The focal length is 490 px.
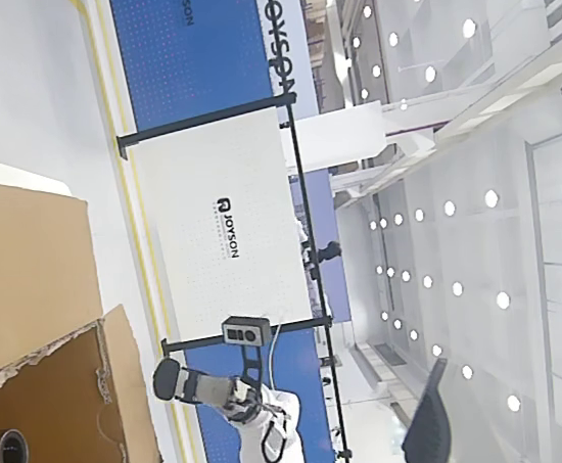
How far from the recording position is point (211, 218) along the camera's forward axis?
323.6 centimetres

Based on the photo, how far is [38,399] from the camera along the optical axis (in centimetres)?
47.9

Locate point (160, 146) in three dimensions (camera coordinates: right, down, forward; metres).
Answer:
(-0.778, -0.550, 3.286)

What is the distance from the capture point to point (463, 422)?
0.102m

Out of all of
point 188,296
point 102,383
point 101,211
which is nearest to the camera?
point 102,383

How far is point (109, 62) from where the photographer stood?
3.274 meters

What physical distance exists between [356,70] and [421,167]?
168.8 centimetres

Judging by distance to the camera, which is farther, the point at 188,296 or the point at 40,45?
the point at 188,296

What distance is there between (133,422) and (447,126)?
6155 millimetres

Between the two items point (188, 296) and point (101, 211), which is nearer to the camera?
point (101, 211)

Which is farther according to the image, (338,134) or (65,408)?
(338,134)

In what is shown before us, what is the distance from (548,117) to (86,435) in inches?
231.86

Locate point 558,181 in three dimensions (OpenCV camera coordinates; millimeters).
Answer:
(2720, -461, 5449)

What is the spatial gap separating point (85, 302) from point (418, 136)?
625.7cm

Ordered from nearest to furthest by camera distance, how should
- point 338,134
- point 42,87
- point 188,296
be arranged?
point 42,87, point 188,296, point 338,134

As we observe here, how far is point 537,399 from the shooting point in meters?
5.686

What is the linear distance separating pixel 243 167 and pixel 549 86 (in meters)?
3.498

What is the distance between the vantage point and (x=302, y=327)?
128.30 inches

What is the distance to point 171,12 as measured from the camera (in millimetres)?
3278

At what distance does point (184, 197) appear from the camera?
3249 millimetres

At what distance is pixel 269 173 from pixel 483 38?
3775 millimetres

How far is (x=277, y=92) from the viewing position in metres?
3.277

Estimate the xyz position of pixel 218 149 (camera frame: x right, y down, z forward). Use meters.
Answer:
(-0.402, -0.510, 3.260)
